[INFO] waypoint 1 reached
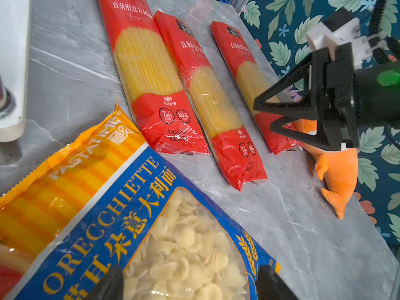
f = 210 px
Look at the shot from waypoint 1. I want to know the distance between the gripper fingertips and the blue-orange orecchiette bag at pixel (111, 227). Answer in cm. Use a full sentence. Measured at the fingertips, my distance to the blue-orange orecchiette bag at pixel (111, 227) is 8.2 centimeters.
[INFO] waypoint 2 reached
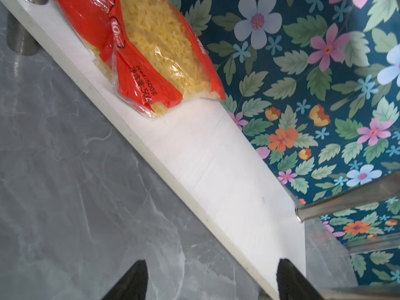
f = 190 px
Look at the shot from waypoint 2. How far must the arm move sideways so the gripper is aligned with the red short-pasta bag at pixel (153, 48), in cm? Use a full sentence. Taken left-right from the claw, the red short-pasta bag at pixel (153, 48) is located 6.1 centimeters to the left.
